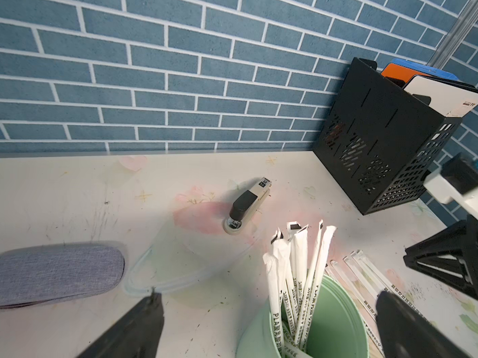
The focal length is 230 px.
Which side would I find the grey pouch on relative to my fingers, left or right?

left

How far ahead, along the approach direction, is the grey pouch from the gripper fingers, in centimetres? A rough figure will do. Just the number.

14

